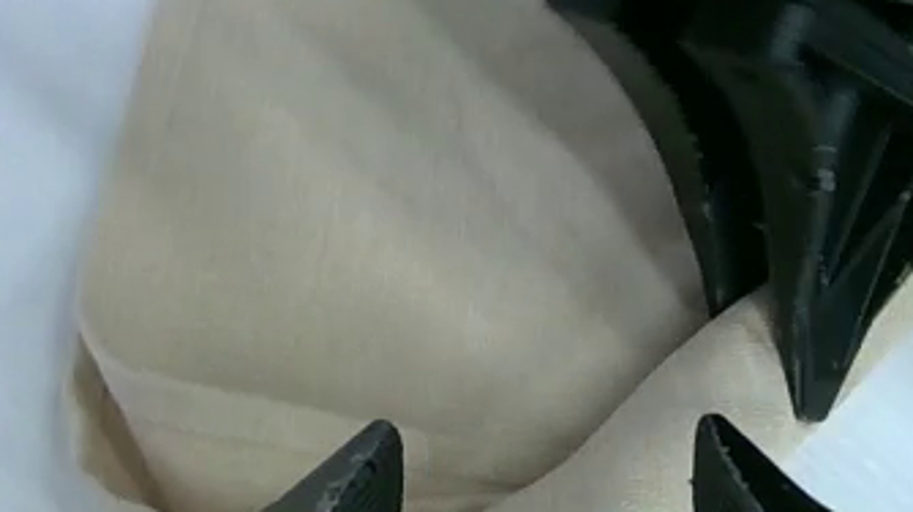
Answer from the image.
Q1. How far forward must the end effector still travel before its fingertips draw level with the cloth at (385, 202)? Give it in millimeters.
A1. 116 mm

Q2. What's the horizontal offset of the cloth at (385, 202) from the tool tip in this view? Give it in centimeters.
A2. left: 4.0 cm

